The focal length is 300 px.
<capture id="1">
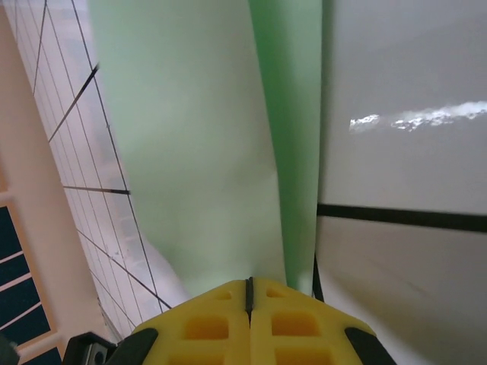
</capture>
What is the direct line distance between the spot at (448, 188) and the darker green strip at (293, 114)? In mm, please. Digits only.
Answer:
44
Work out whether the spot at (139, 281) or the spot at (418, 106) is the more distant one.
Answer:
spot at (139, 281)
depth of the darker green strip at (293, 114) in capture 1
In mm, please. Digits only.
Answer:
88
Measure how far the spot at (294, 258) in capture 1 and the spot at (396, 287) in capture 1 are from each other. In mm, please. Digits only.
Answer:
34
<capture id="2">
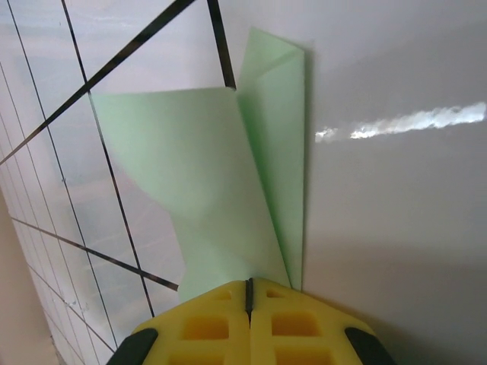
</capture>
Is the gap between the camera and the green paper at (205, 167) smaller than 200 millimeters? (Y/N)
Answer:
Y
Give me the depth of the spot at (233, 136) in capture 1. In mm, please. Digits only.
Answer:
108
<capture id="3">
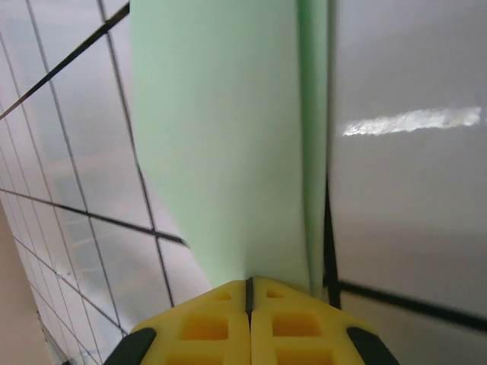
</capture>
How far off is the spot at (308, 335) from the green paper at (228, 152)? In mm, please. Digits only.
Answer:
57
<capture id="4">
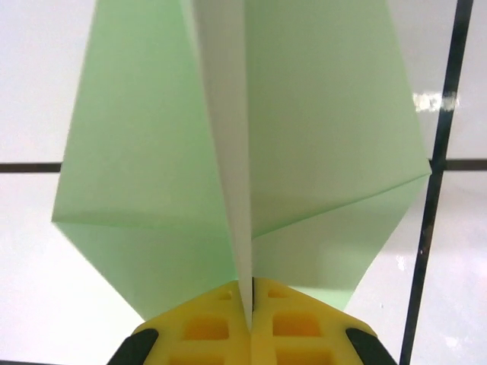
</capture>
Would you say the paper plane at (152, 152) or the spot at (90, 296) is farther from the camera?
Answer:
spot at (90, 296)
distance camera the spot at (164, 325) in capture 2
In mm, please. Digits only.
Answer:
65
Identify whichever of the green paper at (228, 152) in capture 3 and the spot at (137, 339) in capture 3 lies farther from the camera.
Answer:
green paper at (228, 152) in capture 3
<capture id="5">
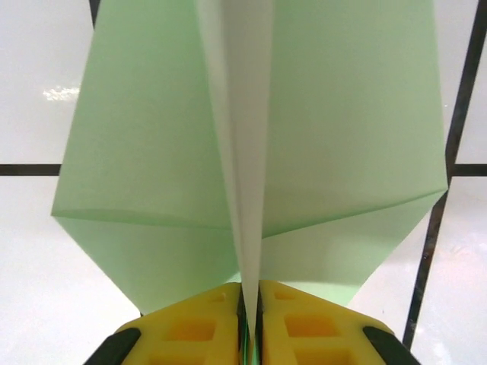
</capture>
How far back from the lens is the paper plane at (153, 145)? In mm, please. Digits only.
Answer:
89
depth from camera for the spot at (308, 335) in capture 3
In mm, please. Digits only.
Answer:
71
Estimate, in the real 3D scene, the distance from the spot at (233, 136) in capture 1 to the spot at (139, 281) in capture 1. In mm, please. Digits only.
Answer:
264
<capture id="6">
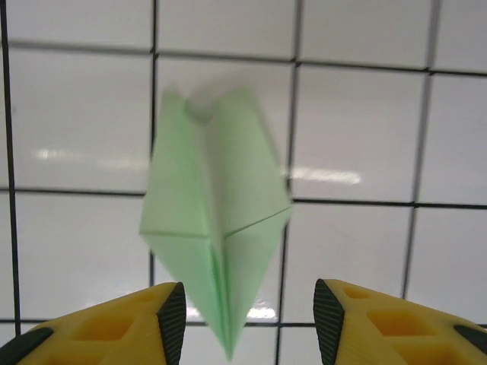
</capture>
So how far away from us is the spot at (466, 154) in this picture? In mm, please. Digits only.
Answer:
229
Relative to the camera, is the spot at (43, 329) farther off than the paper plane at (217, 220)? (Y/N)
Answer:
N
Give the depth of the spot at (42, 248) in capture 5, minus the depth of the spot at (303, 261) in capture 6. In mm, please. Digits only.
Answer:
-126
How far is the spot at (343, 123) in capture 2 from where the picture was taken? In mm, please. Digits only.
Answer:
60
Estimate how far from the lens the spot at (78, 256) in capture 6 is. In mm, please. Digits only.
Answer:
222
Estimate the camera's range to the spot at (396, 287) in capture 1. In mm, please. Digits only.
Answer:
78
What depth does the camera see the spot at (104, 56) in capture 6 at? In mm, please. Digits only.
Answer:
206
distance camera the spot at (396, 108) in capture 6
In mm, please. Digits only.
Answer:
222
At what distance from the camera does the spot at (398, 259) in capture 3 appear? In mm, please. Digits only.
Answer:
71
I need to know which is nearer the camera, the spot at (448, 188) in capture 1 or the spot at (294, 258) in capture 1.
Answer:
spot at (448, 188) in capture 1
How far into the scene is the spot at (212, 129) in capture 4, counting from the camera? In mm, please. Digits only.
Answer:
98
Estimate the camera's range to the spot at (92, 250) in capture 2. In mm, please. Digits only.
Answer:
222
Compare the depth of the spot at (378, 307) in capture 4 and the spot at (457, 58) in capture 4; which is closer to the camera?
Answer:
spot at (457, 58) in capture 4
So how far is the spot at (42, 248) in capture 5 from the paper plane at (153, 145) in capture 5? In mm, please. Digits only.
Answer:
59
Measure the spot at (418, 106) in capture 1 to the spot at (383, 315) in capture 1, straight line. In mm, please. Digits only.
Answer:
57
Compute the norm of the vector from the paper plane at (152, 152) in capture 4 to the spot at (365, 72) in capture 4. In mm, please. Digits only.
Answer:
72
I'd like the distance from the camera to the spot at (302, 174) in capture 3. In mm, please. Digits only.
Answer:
81
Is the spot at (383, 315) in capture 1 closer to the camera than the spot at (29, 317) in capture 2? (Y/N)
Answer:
Y
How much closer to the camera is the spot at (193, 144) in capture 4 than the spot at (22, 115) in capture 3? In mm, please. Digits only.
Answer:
184
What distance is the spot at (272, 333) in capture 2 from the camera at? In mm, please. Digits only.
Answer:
68
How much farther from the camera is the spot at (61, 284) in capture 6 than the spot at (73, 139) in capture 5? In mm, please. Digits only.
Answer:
134
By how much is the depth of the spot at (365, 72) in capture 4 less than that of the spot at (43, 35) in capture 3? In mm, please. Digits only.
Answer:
104
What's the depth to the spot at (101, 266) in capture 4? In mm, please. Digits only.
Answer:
122
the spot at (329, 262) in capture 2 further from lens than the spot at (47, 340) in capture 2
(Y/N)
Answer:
N
